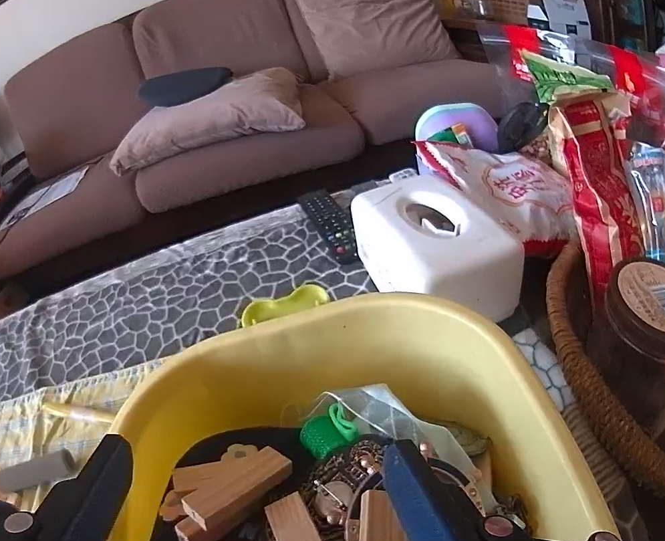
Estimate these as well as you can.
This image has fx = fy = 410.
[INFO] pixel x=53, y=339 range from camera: 50.3 cm.
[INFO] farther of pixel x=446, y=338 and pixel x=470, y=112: Pixel x=470, y=112.
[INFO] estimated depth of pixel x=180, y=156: 99.8 cm.
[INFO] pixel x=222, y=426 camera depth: 22.9 cm.
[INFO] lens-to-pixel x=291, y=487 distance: 17.1 cm.
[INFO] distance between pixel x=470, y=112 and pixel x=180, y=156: 74.9 cm.
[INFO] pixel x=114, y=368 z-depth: 43.4 cm.
